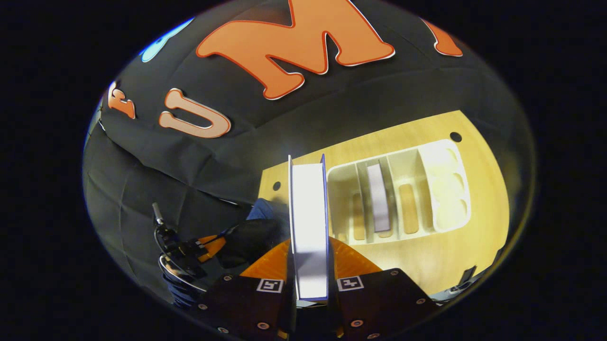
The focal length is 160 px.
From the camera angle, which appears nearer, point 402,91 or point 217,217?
point 402,91

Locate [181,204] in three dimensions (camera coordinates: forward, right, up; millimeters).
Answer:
(661, -722, -201)

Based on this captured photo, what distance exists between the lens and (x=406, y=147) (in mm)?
468

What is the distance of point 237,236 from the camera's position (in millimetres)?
365

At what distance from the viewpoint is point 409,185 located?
41.6 centimetres

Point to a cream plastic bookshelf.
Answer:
(427, 189)

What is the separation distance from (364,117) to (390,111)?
0.101 m

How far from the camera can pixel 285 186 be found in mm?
745

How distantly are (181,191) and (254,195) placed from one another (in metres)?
0.500

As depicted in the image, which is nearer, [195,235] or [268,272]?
[268,272]

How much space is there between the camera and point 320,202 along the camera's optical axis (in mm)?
147

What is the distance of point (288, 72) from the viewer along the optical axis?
276 millimetres

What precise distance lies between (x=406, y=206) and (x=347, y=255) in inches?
16.47

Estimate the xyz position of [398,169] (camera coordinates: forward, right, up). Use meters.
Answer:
(0.393, 0.281, 0.017)

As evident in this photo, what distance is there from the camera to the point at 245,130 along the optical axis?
1.682ft

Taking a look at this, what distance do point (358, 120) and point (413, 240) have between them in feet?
1.618

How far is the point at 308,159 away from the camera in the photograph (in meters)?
0.731
